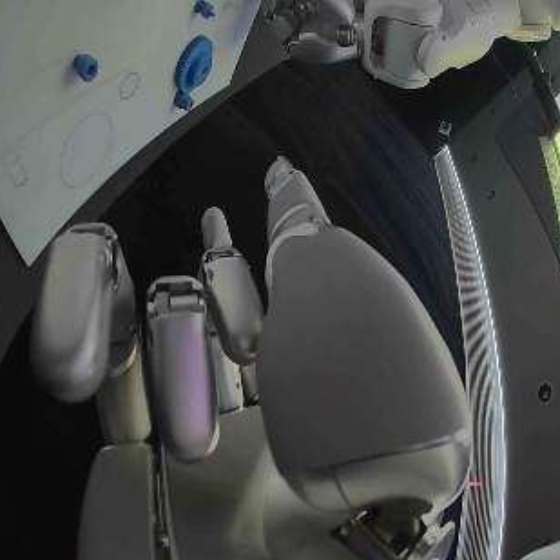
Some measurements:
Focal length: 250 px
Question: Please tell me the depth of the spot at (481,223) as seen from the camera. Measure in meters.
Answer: The spot at (481,223) lies at roughly 1.50 meters from the camera.

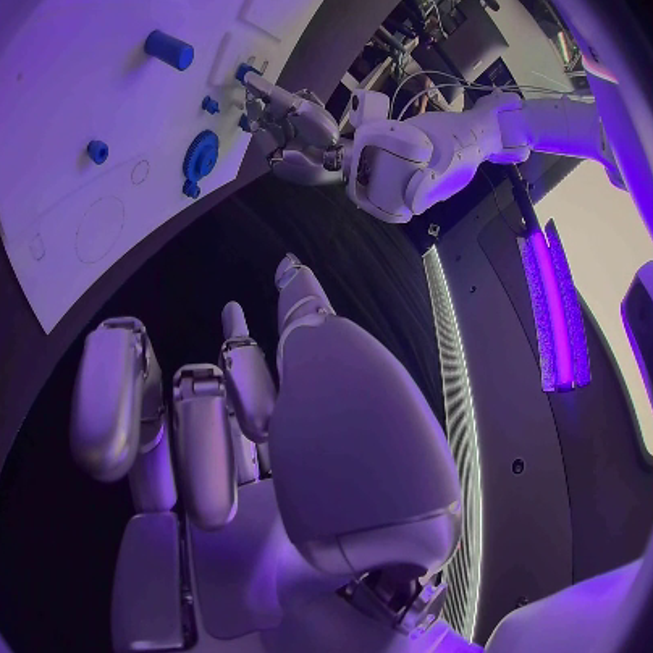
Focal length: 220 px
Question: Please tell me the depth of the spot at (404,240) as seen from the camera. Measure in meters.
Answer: The spot at (404,240) lies at roughly 2.64 meters from the camera.

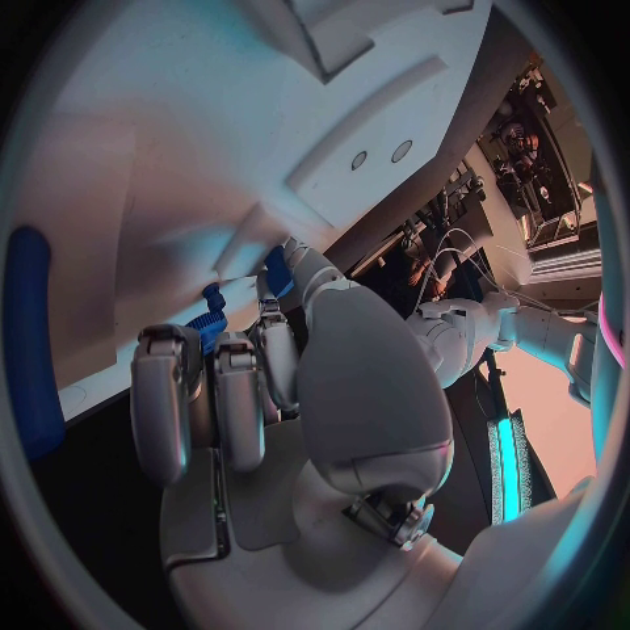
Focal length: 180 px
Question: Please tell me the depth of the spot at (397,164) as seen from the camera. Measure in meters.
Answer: The spot at (397,164) lies at roughly 0.12 meters from the camera.

